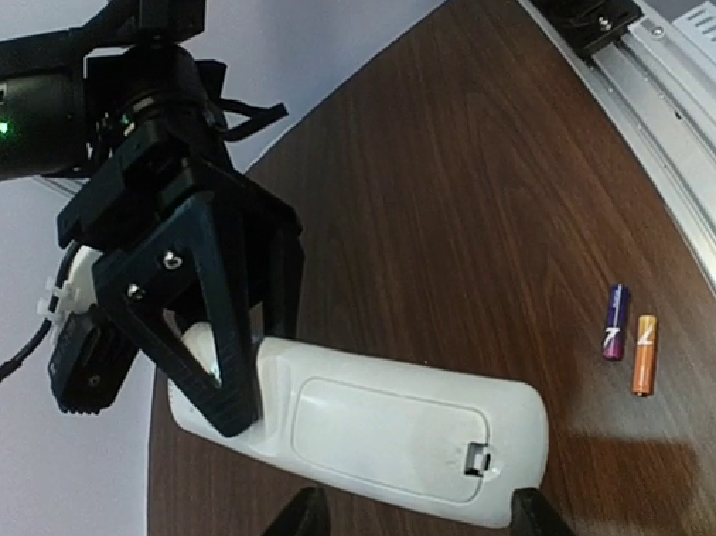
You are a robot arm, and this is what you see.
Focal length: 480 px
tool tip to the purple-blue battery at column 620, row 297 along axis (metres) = 0.16
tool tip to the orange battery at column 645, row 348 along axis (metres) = 0.13
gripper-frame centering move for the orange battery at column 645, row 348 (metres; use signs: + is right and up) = 0.12, -0.05
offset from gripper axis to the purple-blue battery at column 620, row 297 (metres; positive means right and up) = 0.12, -0.04
